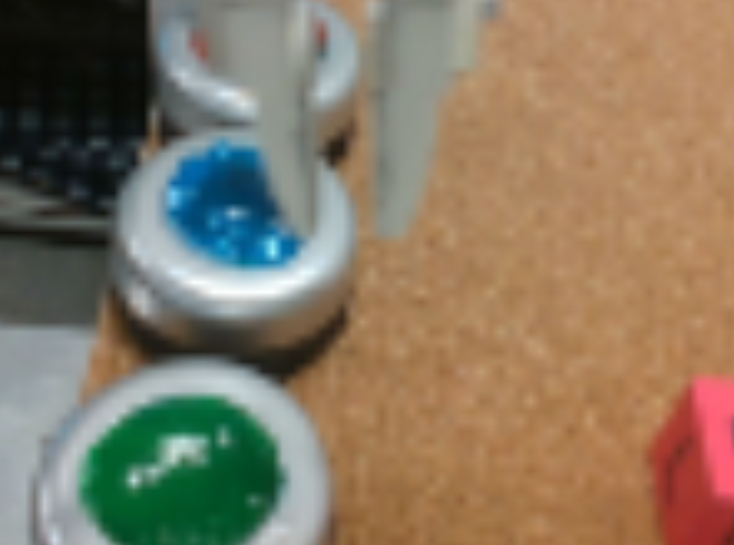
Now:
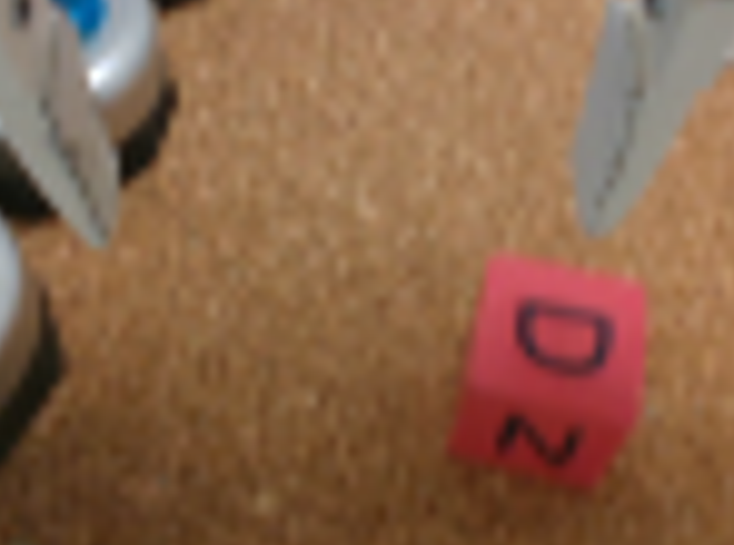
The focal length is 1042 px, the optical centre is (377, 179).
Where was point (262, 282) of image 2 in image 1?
[470, 423]
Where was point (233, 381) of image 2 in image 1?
[475, 516]
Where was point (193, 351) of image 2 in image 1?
[434, 493]
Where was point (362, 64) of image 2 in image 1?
[488, 217]
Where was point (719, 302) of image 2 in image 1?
out of view
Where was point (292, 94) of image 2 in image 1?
[440, 249]
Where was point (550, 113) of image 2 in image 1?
[654, 247]
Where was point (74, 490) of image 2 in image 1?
out of view
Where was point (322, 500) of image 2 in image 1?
out of view
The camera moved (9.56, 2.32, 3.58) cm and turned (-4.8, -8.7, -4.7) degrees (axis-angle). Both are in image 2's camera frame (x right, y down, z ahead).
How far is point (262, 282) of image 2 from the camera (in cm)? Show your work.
In image 1: (470, 423)
Lens distortion: small
Without the rotation = (470, 423) rotated by (4.8, 8.7, 4.7) degrees = (613, 350)
Disparity in x = 613 − 262 = 351 px
Pixels from centre = 613 − 377 = 236 px
Depth = (focal length × move right − pixels from centre × move ahead) ÷ disparity = (1042 × 9.56 − 236 × 3.58) ÷ 351 = (9961.52 − 844.88) ÷ 351 = 9116.64 ÷ 351 = 26.0 cm
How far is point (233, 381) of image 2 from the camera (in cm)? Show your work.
In image 1: (475, 516)
Lens distortion: small
Without the rotation = (475, 516) rotated by (4.8, 8.7, 4.7) degrees = (609, 442)
Disparity in x = 609 − 233 = 376 px
Pixels from centre = 609 − 377 = 232 px
Depth = (focal length × move right − pixels from centre × move ahead) ÷ disparity = (1042 × 9.56 − 232 × 3.58) ÷ 376 = (9961.52 − 830.56) ÷ 376 = 9130.96 ÷ 376 = 24.3 cm
